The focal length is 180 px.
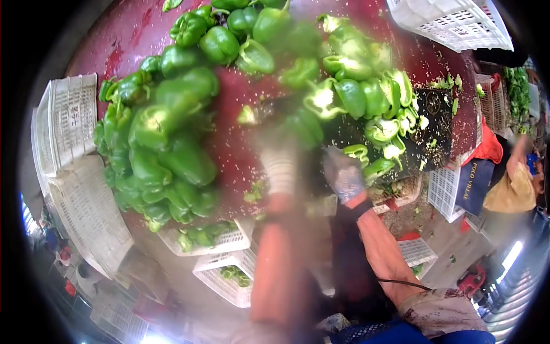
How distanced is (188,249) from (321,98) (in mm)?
813

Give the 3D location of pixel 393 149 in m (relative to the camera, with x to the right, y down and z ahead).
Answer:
(0.274, -0.075, 0.407)

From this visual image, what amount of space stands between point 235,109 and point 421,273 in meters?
1.87

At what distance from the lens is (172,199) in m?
0.34

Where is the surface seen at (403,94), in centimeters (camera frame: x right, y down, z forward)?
(28.8, -21.1, 34.5)

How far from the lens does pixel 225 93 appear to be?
0.39 meters

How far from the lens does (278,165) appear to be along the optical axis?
0.33 meters

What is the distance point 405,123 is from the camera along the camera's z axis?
15.35 inches

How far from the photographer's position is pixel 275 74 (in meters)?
0.38

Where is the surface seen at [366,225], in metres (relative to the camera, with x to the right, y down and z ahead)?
(0.152, 0.096, 0.320)

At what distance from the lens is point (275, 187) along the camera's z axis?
0.33 meters

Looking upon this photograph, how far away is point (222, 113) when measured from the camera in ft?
1.32

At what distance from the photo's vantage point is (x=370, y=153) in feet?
1.52

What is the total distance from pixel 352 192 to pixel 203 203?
1.229ft

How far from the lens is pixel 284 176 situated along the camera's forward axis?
0.33m
